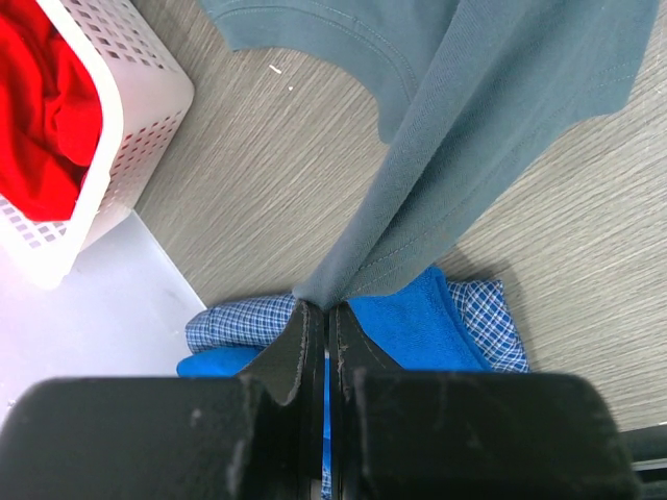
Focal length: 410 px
Point (166, 33) — depth? -> It's 32.5 cm away.
For this image, determine the depth of point (628, 332). -> Point (628, 332) sits about 23.6 cm away.
How far does point (7, 322) lie from the point of view of this shot? -> The camera is 37.6 cm from point (7, 322).
Give me the range from the camera to point (153, 418). -> I'd estimate 3.2 cm.
what is distance of point (220, 353) to the camera -> Roughly 35.3 cm.
Please give distance of point (166, 33) from point (220, 353). -> Somewhere around 26.7 cm.
Camera distance of point (336, 35)? -> It's 25.7 cm away.
Under 50 cm from the camera, point (416, 32)? Reply YES or NO. -> YES
